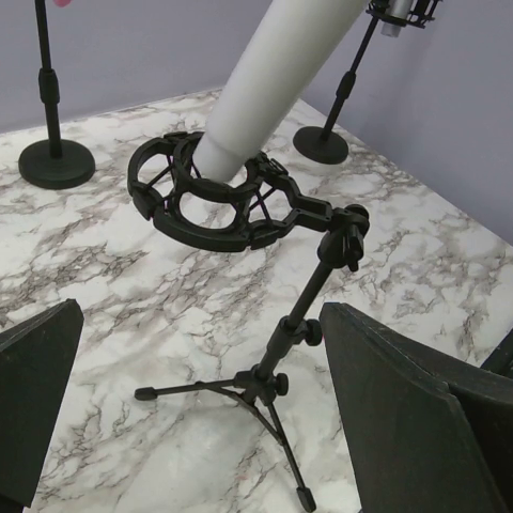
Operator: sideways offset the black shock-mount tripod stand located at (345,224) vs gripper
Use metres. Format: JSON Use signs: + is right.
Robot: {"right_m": 0.08}
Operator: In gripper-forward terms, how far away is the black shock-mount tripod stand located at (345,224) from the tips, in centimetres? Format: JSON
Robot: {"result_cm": 9}
